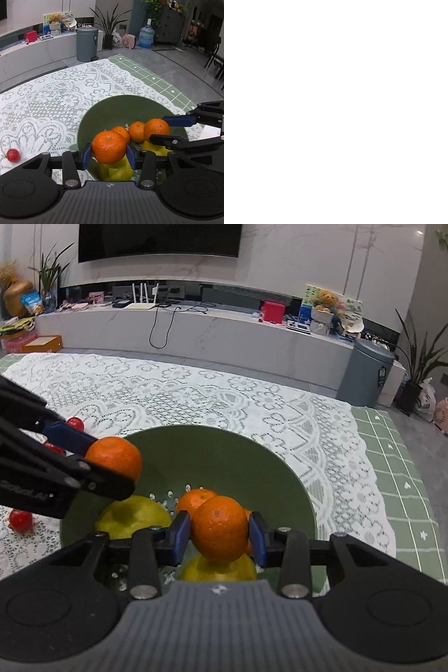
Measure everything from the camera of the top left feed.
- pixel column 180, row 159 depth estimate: 8 cm
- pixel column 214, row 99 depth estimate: 132 cm
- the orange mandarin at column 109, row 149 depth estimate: 13 cm
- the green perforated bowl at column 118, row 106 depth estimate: 27 cm
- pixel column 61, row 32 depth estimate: 131 cm
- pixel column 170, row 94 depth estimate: 43 cm
